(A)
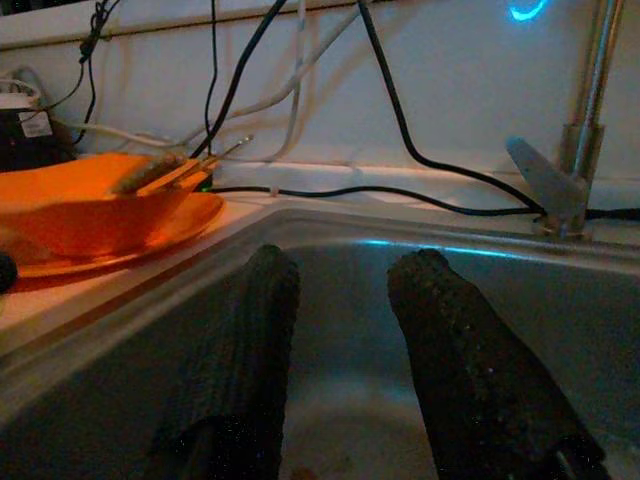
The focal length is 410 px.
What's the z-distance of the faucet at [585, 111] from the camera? 0.286 m
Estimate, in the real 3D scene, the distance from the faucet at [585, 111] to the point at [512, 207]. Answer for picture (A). 0.096 m
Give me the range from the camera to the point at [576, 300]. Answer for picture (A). 0.286 m
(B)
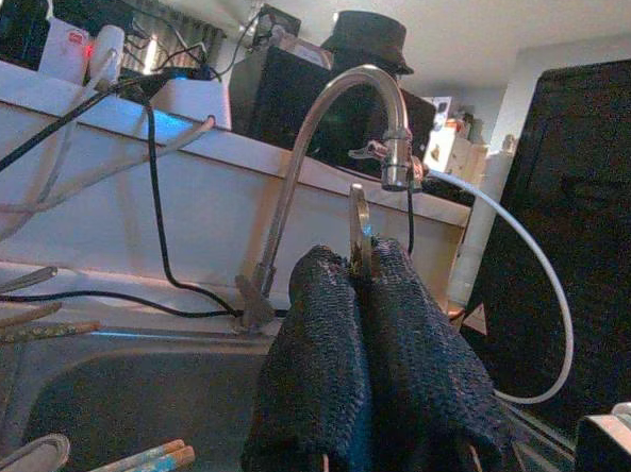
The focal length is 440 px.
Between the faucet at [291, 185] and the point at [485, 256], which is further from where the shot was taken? the point at [485, 256]
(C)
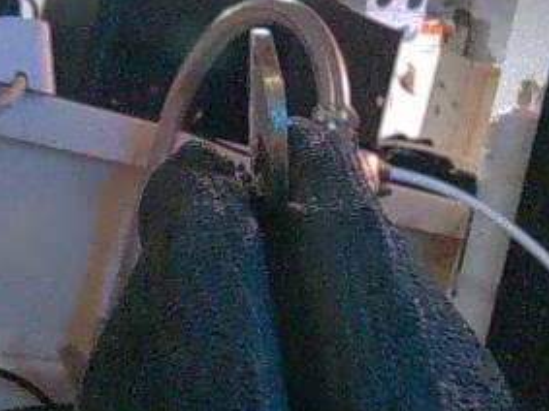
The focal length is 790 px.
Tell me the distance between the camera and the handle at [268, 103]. 0.094 m
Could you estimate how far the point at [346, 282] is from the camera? 0.070 m
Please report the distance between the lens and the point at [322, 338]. 0.067 m
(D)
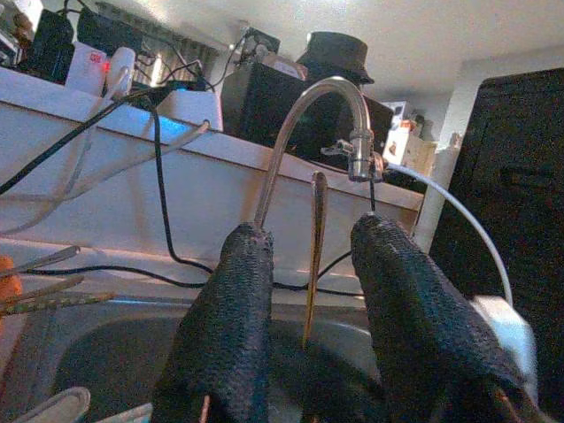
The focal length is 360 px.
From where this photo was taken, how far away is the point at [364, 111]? 0.379 m
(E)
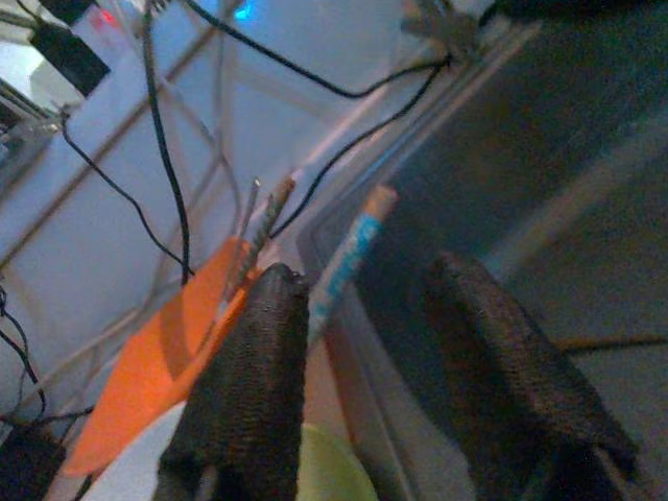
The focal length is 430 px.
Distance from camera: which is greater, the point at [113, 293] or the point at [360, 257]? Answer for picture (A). the point at [360, 257]
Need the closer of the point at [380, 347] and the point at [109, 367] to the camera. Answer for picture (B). the point at [380, 347]
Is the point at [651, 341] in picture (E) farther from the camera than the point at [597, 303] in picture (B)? no
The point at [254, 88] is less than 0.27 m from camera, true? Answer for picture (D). no
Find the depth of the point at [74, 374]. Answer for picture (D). 0.322 m
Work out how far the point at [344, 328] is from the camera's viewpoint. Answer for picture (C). 0.067 m
